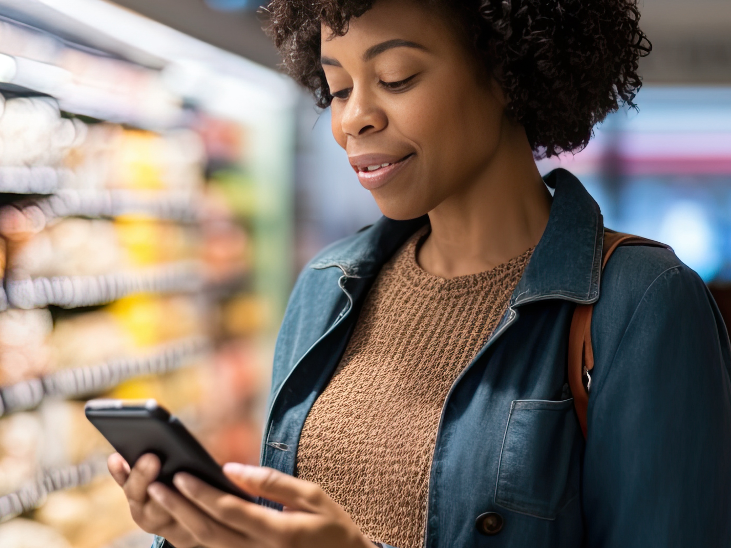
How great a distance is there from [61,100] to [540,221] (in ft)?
9.80

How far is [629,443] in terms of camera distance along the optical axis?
1.27m

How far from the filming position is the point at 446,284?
1537 millimetres

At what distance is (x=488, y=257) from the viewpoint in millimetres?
1521

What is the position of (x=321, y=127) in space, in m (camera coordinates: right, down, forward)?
(-0.30, -1.00, 8.51)

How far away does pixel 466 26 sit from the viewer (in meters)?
1.43

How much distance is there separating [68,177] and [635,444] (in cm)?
322

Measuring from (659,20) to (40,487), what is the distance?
8017mm

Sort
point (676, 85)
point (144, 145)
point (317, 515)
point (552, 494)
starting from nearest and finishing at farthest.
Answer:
point (317, 515), point (552, 494), point (144, 145), point (676, 85)

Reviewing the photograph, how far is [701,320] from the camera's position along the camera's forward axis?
1310 millimetres

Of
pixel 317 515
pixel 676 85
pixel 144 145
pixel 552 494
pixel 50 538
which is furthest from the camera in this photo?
pixel 676 85

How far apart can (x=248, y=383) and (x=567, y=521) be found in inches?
187

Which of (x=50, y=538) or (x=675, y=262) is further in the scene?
(x=50, y=538)

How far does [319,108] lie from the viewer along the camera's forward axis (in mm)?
1778

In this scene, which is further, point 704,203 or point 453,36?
point 704,203

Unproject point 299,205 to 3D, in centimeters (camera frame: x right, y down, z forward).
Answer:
(-35, -36, 648)

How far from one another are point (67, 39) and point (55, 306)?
3.35 ft

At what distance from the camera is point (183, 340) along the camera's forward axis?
17.2ft

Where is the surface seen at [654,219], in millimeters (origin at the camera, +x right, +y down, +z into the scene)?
(2459, -468, 10773)

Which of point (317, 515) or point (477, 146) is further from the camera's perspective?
point (477, 146)

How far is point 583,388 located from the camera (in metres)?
1.34

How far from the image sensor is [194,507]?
3.80 feet

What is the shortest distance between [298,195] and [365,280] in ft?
16.0
